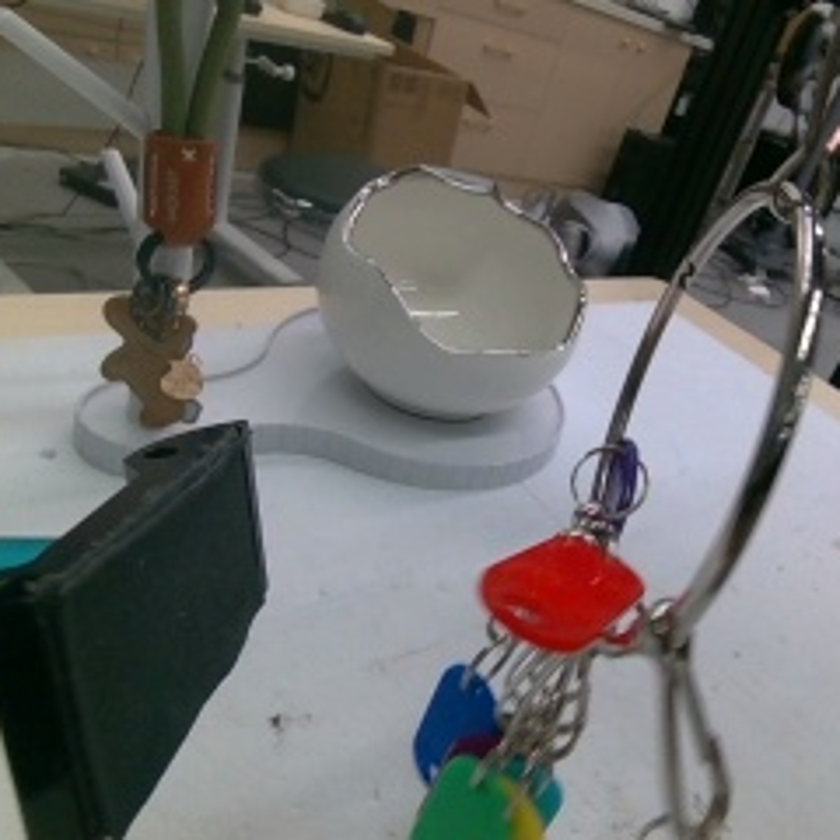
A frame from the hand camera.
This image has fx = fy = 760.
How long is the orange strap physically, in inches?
1.4 inches
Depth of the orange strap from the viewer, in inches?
9.9 inches
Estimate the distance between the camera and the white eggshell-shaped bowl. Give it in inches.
17.3 inches
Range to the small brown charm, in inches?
11.4 inches
